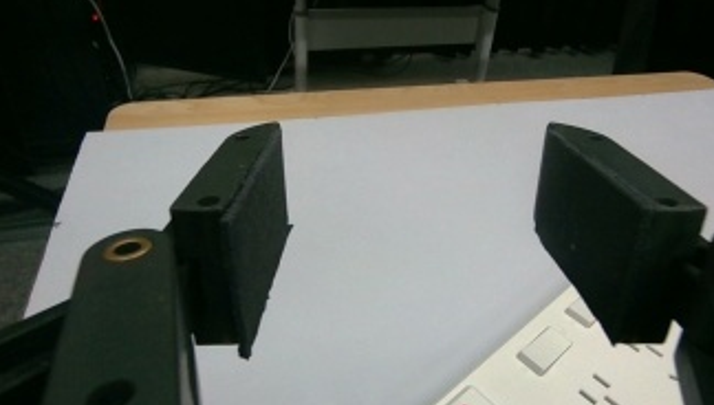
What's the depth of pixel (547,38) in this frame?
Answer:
roughly 8.9 feet
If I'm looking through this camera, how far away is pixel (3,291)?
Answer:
roughly 3.9 feet
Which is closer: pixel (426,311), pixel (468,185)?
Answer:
pixel (426,311)
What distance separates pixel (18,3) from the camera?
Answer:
roughly 4.6 feet
